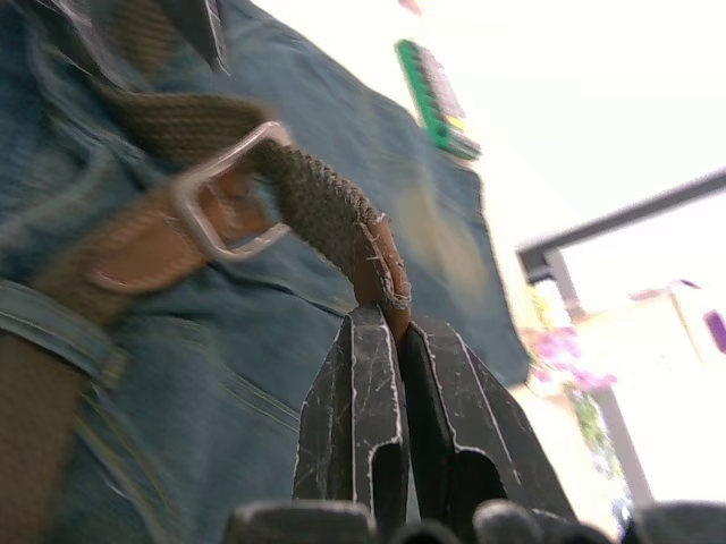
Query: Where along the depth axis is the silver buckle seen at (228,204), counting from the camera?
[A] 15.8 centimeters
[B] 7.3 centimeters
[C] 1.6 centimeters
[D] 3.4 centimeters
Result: [A]
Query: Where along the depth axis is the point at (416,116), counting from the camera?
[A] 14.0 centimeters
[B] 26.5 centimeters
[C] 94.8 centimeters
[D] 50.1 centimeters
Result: [D]
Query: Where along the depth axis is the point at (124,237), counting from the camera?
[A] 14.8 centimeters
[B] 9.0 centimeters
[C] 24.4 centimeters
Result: [A]
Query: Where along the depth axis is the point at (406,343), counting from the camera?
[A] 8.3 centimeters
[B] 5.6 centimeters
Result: [A]
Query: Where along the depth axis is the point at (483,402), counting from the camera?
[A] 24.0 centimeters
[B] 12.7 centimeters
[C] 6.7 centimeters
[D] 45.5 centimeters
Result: [C]
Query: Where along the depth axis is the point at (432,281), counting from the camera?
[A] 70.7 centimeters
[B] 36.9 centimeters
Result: [B]
